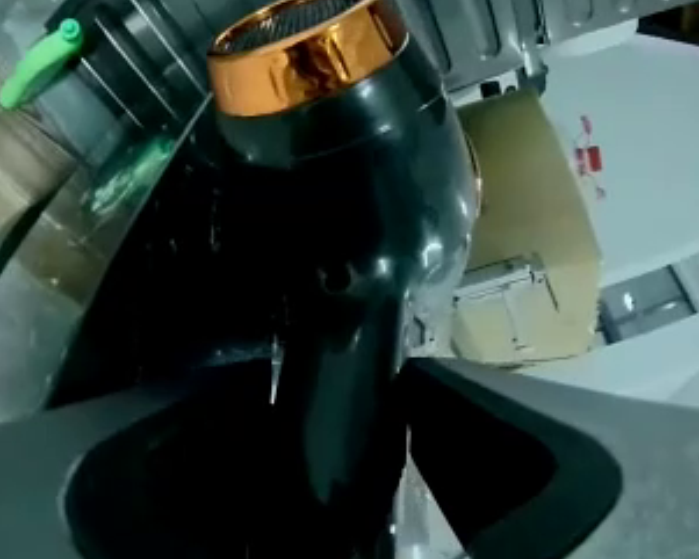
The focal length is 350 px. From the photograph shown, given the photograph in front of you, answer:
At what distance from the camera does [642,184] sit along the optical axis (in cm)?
106.6

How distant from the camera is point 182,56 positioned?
0.505m

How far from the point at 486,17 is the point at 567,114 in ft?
4.236

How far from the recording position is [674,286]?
329.2 centimetres

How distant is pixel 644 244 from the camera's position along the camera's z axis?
3.243 ft

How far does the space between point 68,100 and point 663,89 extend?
2210 mm

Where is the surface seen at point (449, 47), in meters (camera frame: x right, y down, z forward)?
(0.173, -0.386, 0.492)

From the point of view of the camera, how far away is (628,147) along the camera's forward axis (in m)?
1.149

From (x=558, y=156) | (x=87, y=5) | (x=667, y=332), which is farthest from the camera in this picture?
(x=667, y=332)

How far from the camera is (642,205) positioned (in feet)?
3.410

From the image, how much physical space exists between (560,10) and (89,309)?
69.6cm

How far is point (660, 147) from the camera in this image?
3.510ft

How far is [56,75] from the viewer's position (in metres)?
0.491

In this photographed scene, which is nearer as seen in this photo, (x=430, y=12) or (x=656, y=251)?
(x=430, y=12)

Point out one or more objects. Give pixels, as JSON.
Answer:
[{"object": "copper-coloured nozzle ring", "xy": [319, 68]}]

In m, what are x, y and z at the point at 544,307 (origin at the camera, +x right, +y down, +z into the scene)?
(0.404, 0.071, 0.688)

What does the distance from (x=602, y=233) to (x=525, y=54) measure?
0.867 m

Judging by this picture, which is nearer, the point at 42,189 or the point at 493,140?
the point at 42,189
